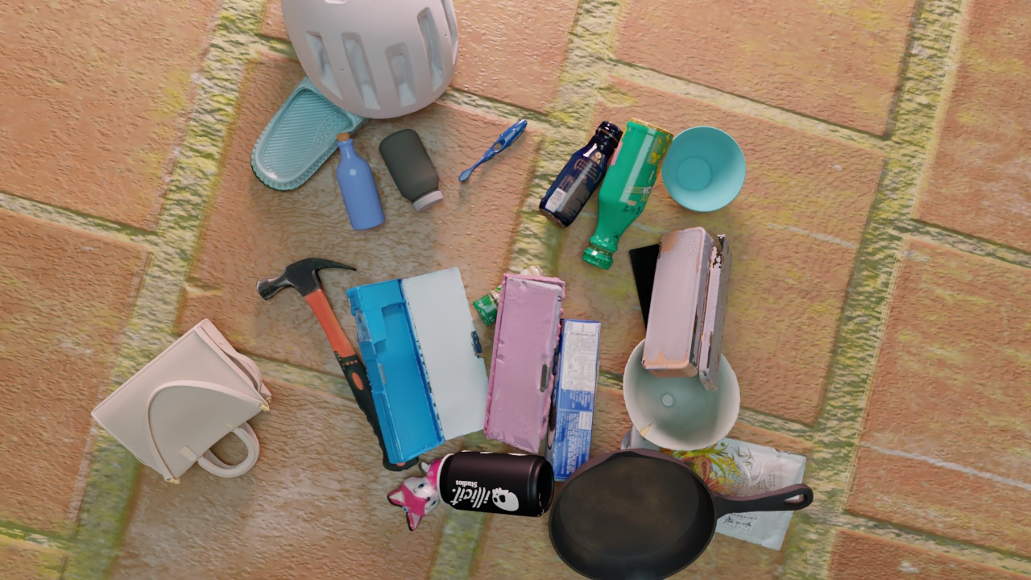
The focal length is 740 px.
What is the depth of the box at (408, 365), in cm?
104.4
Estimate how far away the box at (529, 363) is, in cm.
100.0
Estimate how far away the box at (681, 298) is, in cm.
102.7
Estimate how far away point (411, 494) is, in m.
1.016
